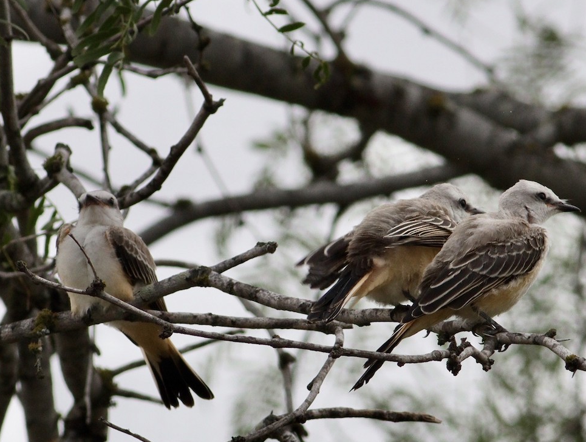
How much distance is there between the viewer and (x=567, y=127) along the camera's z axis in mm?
16362

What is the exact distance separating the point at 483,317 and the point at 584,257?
7.64 metres

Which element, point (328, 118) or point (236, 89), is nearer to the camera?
point (236, 89)

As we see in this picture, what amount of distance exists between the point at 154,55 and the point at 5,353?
3.42 metres

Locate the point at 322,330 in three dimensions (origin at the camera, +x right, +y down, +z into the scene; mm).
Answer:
(113, 415, 7076)

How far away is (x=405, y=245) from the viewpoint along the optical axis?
32.3ft

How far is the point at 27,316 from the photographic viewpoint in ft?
34.1

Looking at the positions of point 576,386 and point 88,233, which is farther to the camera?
point 576,386

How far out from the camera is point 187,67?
704 cm

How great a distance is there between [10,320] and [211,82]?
4.66 metres

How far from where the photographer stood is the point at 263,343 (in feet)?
19.1

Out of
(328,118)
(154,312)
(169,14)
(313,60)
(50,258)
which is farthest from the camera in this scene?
(328,118)

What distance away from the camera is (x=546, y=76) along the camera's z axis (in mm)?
17709

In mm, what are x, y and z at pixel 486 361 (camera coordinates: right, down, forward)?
(708, 515, 6829)

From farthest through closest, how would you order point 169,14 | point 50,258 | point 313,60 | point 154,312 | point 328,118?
point 328,118
point 313,60
point 50,258
point 169,14
point 154,312

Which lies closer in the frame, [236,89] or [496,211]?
[496,211]

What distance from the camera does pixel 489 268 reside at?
9.10 metres

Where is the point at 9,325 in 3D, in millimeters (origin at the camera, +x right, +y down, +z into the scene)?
(-1135, 418, 7452)

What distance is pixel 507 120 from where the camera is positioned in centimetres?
1732

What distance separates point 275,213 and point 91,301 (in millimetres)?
8497

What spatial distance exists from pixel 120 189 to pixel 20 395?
91.7 inches

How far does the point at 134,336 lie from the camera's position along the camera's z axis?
9.67 metres

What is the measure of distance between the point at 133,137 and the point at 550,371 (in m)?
7.26
